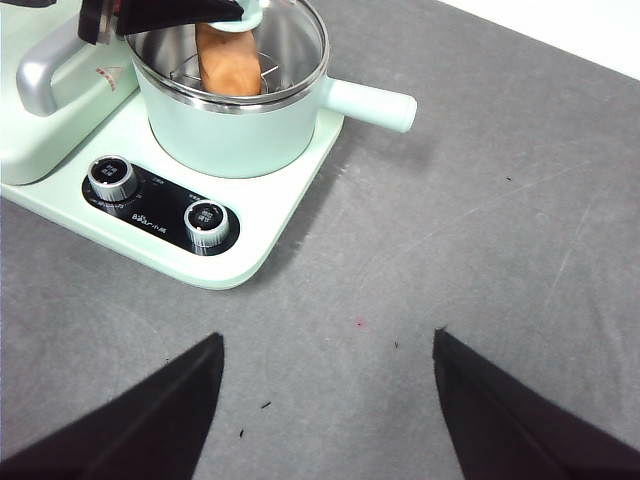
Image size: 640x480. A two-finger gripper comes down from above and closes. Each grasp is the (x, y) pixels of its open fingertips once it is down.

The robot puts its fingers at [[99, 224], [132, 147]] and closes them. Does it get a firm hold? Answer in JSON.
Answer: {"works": false, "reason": "blocked"}

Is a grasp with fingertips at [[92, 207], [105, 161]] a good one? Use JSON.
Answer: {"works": true}

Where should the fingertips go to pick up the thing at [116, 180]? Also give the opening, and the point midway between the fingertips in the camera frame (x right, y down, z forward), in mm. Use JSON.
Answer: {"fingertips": [[70, 165], [157, 206]], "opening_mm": 80, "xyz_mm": [-174, -43, 369]}

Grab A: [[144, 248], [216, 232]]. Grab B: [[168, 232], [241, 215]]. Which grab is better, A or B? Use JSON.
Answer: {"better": "B", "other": "finger_hits_object"}

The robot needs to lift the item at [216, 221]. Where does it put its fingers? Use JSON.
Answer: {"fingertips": [[172, 231], [241, 224]]}

